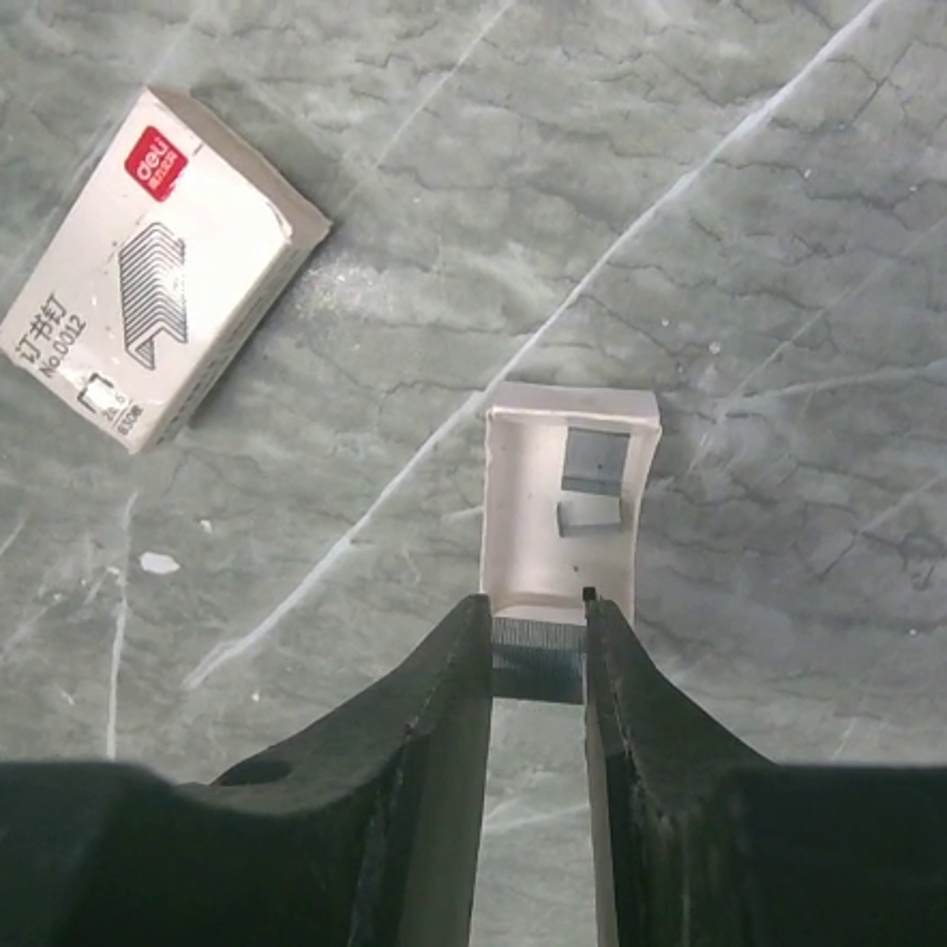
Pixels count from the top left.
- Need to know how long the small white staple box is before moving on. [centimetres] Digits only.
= 5.3
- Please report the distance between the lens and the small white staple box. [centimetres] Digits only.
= 13.1
